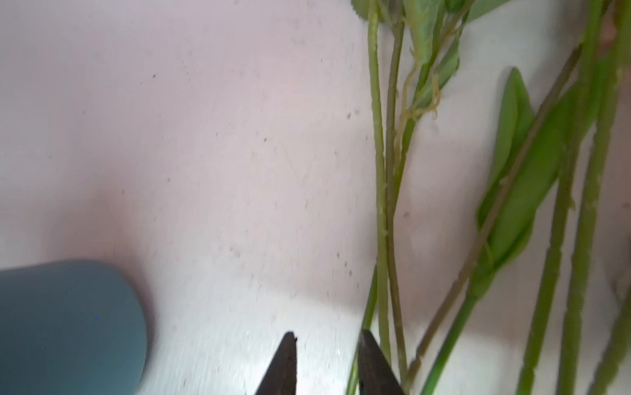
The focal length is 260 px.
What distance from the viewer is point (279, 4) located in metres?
0.174

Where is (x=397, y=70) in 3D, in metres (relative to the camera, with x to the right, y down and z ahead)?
(0.047, -0.068, 0.150)

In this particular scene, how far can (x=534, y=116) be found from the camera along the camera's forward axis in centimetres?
13.3

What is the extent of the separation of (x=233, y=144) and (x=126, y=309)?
111 mm

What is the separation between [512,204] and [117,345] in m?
0.214

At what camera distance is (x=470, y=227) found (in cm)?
13.6

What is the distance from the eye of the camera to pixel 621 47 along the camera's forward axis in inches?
4.09

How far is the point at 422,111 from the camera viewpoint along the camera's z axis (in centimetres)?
14.3

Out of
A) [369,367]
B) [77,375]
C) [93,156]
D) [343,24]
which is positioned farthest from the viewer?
[93,156]

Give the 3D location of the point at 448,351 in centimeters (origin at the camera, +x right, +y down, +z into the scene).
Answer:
(6.8, 7.3, 13.2)

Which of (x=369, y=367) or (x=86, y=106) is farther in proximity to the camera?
(x=86, y=106)

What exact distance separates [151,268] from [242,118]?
4.27 inches

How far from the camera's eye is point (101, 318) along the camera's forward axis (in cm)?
14.7

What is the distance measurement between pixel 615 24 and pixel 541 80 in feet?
0.100

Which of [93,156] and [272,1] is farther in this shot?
[93,156]

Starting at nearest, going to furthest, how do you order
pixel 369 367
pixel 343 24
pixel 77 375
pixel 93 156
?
pixel 369 367
pixel 77 375
pixel 343 24
pixel 93 156

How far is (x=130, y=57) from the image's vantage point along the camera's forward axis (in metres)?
0.197

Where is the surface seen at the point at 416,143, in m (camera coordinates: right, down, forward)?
(0.057, -0.029, 0.146)

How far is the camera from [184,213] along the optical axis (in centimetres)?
17.5

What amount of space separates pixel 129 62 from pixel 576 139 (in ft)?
0.898

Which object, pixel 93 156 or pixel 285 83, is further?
pixel 93 156

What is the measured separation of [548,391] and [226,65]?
245 mm

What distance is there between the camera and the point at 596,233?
12.3 centimetres
